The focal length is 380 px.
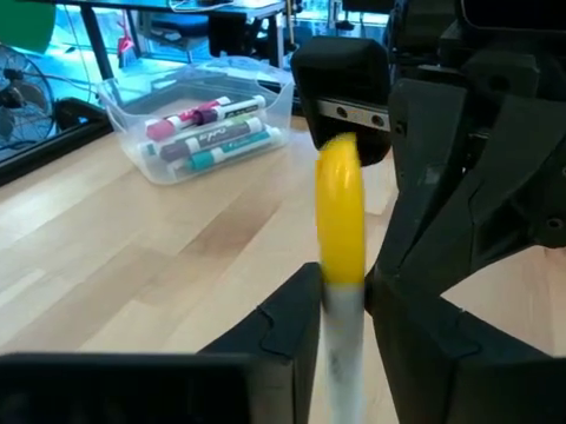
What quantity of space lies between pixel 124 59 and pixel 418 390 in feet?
12.696

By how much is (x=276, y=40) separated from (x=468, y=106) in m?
2.170

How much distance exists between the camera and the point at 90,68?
3199 mm

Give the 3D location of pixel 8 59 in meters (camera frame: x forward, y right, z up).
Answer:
(2.430, -1.651, 0.923)

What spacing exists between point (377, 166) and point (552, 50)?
0.310 metres

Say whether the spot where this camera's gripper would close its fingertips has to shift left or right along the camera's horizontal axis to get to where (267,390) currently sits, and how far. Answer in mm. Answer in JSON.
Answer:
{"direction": "left", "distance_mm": 20}

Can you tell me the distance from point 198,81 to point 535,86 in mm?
567

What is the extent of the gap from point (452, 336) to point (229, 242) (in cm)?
28.2

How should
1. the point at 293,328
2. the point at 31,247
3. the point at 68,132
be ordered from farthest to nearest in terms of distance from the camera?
the point at 68,132 > the point at 31,247 > the point at 293,328

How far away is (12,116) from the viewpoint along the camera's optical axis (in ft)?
7.697

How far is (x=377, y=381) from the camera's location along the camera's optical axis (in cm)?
22.2

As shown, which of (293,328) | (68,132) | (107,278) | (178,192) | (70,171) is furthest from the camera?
(68,132)

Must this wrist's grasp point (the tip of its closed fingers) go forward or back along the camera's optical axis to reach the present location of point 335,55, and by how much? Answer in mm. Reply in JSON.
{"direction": "forward", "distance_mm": 48}

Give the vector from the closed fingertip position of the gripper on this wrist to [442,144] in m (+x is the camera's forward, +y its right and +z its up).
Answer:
(0.013, 0.034, 0.042)

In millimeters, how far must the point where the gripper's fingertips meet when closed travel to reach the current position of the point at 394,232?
21

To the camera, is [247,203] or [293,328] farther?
[247,203]

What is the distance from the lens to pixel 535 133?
10.5 centimetres

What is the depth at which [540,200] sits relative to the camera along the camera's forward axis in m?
0.118

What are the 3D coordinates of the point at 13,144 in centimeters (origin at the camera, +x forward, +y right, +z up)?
(240.0, -160.7, 40.6)

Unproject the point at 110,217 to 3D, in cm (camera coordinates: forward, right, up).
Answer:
(37.3, -16.2, -0.5)

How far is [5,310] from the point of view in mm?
285

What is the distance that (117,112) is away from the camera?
1.340 feet

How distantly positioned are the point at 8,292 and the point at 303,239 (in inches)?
8.99

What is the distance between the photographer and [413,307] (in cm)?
7.4

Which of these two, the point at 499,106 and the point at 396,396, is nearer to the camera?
the point at 396,396

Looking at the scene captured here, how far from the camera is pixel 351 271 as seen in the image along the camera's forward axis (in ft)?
0.335
